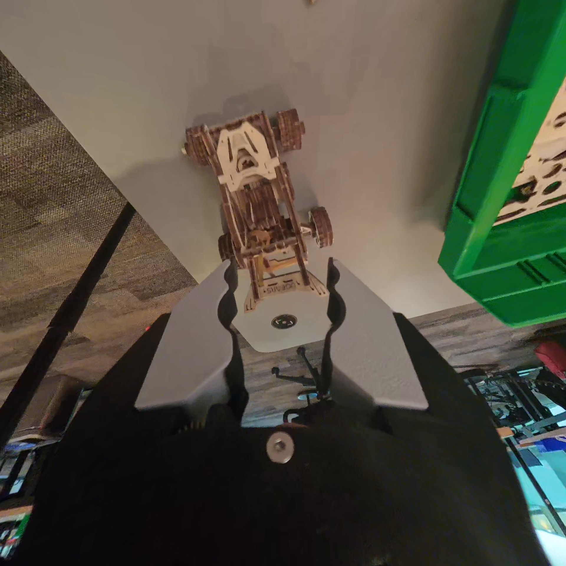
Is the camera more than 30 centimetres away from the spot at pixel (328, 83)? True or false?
false
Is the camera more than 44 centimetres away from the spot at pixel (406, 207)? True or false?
false
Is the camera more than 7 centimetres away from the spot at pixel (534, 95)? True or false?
true
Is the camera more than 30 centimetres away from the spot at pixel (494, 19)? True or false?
false
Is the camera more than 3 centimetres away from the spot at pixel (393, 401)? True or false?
true
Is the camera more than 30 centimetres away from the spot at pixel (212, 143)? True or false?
false
